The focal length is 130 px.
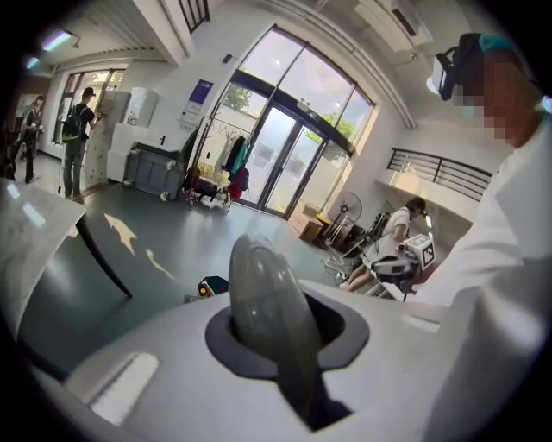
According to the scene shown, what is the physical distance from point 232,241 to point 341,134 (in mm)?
3488

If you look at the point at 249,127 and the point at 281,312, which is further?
the point at 249,127

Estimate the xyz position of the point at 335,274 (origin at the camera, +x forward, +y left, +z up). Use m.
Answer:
(1.990, -0.937, -0.901)

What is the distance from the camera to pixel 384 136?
2.691 metres

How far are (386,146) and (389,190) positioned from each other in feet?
4.210

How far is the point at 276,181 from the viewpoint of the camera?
2.894m

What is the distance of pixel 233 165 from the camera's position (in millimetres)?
1970

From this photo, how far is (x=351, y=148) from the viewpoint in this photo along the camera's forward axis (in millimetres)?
3031

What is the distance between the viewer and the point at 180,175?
1.677m

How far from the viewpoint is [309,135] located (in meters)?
2.656

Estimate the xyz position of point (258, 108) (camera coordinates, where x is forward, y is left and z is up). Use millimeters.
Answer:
(2103, 408, 2220)

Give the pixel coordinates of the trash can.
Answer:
(210,285)

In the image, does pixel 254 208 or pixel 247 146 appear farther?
pixel 254 208

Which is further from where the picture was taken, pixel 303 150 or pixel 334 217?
pixel 334 217

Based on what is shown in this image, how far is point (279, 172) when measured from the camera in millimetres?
2824

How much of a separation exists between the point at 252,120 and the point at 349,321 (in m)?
2.989

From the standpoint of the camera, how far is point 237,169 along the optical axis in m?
2.038

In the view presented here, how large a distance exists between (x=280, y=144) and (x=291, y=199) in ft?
4.303
